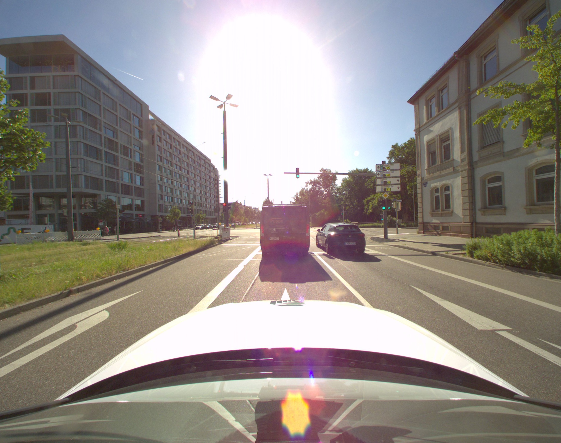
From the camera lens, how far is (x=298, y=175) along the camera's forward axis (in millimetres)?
17523

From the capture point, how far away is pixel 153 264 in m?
7.20

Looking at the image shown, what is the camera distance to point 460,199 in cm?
1446

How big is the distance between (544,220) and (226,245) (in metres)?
16.6

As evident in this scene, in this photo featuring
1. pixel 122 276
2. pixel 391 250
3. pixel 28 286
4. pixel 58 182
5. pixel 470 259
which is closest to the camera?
pixel 28 286

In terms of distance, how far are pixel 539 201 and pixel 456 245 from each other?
4.33m

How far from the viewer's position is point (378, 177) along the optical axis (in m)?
16.7

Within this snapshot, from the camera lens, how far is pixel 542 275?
17.9 ft

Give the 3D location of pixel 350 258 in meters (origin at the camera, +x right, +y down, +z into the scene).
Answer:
(2.63, 1.49, 8.30)

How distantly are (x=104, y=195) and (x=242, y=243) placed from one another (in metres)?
45.9

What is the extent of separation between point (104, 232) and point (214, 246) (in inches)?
1360

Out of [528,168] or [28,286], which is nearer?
[28,286]

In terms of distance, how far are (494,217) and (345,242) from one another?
10169mm

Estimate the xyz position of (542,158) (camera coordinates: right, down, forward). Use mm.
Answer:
(12179, -2885, 9916)

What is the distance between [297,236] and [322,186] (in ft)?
207

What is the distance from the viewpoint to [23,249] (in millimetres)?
14081

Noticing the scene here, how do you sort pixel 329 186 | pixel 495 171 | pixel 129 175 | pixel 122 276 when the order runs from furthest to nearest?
pixel 329 186 → pixel 129 175 → pixel 495 171 → pixel 122 276

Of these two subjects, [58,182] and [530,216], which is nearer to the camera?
[530,216]

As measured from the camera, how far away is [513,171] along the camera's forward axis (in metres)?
11.2

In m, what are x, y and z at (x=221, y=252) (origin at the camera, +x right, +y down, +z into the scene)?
(-3.17, 1.60, 10.67)

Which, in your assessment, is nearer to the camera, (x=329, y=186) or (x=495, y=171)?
(x=495, y=171)

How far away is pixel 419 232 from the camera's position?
18668 millimetres

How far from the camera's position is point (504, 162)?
11626 mm
